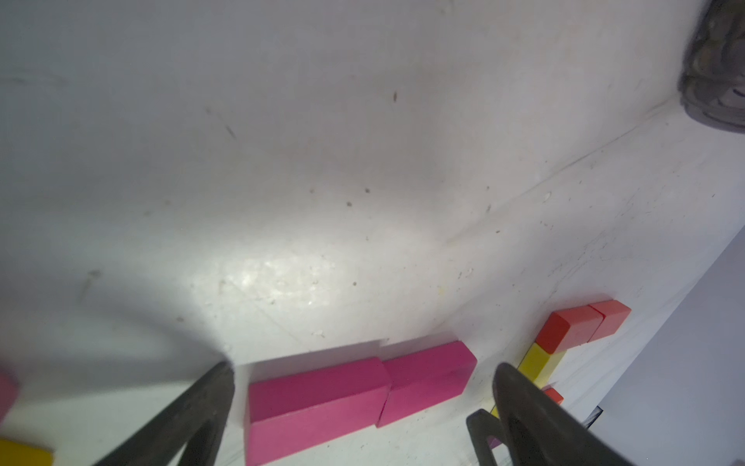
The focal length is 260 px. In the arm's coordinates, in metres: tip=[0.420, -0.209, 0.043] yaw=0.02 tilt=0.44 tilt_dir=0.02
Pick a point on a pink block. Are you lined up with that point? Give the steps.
Pink block: pixel (309, 408)
Spot straight below the gripper: (345, 332)
Gap right in the picture ≈ -0.021 m
Gap up in the picture ≈ -0.017 m
Picture right, in the arm's axes = (cos(yaw), sin(yaw)) = (cos(0.02), sin(0.02)) = (1.000, 0.020)
Picture up, in the arm's axes = (-sin(yaw), cos(yaw)) = (-0.020, 1.000)
Move = gap right × picture right + gap up × picture up = -0.021 × (1.000, 0.020) + (-0.017) × (-0.020, 1.000) = (-0.021, -0.017) m
New position = tip + move = (0.420, -0.209) + (-0.021, -0.017) = (0.399, -0.226) m
Length of the move = √((-0.021)² + (-0.017)²) = 0.027 m
Lined up (within 0.02 m)? 0.027 ≥ 0.02, so no
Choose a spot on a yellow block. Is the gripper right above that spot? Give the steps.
Yellow block: pixel (539, 363)
Spot straight below the gripper: (345, 332)
Gap right in the picture ≈ 0.164 m
Gap up in the picture ≈ -0.101 m
Picture right, in the arm's axes = (cos(yaw), sin(yaw)) = (cos(0.02), sin(0.02)) = (1.000, 0.020)
Picture up, in the arm's axes = (-sin(yaw), cos(yaw)) = (-0.020, 1.000)
Move = gap right × picture right + gap up × picture up = 0.164 × (1.000, 0.020) + (-0.101) × (-0.020, 1.000) = (0.166, -0.098) m
New position = tip + move = (0.420, -0.209) + (0.166, -0.098) = (0.586, -0.307) m
Length of the move = √(0.166² + (-0.098)²) = 0.193 m
Lined up (within 0.02 m)? 0.193 ≥ 0.02, so no
